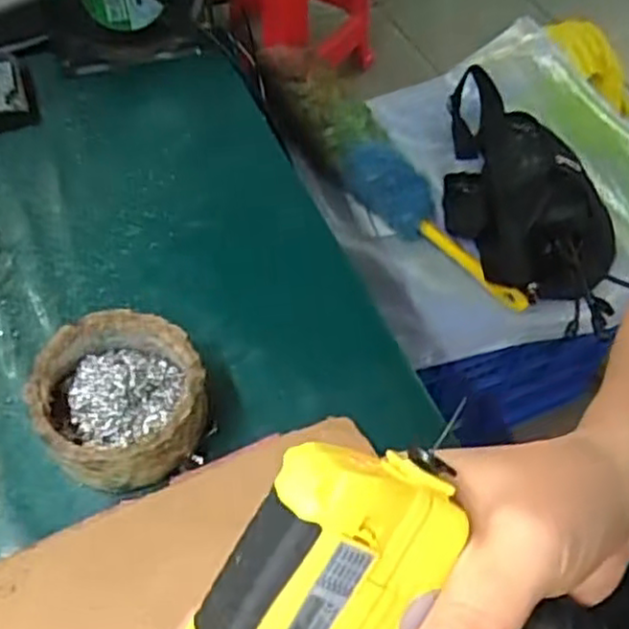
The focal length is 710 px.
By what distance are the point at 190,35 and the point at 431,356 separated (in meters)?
0.447

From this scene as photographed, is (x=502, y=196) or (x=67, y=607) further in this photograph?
(x=502, y=196)

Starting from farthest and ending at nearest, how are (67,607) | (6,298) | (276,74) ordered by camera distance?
(276,74)
(6,298)
(67,607)

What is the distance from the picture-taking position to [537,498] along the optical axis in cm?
20.1

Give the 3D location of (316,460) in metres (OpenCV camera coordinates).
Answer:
(0.001, 0.038, 0.183)

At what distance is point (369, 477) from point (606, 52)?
48.83 inches

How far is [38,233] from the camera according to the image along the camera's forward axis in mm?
448

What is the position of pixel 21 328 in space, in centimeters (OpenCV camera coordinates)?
(-16.8, 0.8, 39.9)

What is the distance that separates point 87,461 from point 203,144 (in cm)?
26.9

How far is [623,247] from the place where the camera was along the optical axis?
3.088 ft

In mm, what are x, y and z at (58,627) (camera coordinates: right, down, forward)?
(-106, 129, 285)

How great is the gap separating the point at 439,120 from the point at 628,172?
11.17 inches

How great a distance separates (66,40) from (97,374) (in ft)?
1.018

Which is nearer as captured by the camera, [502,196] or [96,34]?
[96,34]

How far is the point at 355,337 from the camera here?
42.3 centimetres

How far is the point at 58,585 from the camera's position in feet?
0.969

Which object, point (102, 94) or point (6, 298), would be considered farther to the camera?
point (102, 94)

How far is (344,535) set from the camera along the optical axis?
0.175 metres

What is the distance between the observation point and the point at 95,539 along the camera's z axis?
12.14 inches

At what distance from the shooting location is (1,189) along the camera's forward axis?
47.5cm

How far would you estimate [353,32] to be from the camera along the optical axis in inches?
71.54

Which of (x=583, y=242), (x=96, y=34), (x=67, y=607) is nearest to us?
(x=67, y=607)

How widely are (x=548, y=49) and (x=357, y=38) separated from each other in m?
0.908
